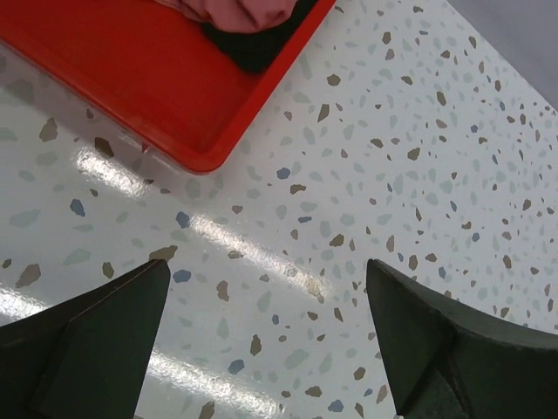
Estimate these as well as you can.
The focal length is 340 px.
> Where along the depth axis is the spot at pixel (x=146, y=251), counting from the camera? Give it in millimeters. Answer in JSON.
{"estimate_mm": 299}
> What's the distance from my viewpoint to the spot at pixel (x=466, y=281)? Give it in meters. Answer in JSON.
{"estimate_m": 0.447}
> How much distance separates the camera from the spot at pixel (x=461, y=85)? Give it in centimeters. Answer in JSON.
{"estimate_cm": 48.8}
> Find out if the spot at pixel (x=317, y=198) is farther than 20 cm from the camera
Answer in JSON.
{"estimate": true}
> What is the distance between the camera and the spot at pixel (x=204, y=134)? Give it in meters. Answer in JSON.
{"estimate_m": 0.328}
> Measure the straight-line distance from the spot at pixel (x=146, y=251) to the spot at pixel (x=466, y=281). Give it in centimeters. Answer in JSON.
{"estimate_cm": 39.6}
